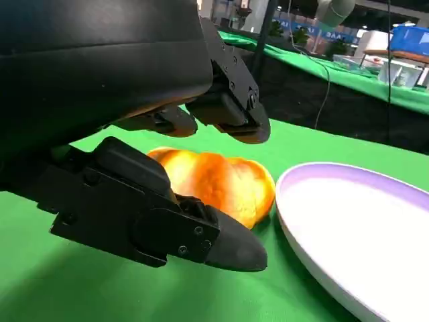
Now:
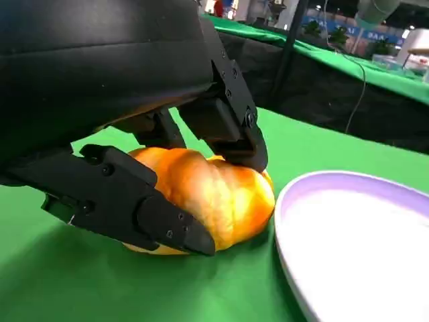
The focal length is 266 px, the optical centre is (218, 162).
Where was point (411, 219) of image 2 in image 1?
[378, 198]
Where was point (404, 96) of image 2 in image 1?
[363, 93]
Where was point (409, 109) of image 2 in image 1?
[369, 105]
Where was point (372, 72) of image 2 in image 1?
[334, 72]
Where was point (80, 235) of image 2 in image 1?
hidden
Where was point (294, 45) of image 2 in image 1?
[265, 49]
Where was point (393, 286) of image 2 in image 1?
[370, 249]
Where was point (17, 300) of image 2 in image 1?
[85, 281]
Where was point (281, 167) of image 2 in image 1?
[269, 162]
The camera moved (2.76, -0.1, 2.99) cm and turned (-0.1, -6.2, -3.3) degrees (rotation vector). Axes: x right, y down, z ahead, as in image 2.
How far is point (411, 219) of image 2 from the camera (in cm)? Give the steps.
Same point in image 1: (378, 198)
Lens distortion: small
Without the rotation = (378, 198) rotated by (0.1, 6.2, 3.3) degrees = (417, 211)
Disparity in y = 211 - 219 = -8 px, too small to triangulate
Estimated depth ≈ 21.8 cm
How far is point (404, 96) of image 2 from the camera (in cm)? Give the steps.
Same point in image 1: (363, 93)
Lens distortion: small
Without the rotation = (363, 93) rotated by (0.1, 6.2, 3.3) degrees = (407, 98)
Disparity in x = 407 - 404 = 3 px, too small to triangulate
Estimated depth ≈ 69.5 cm
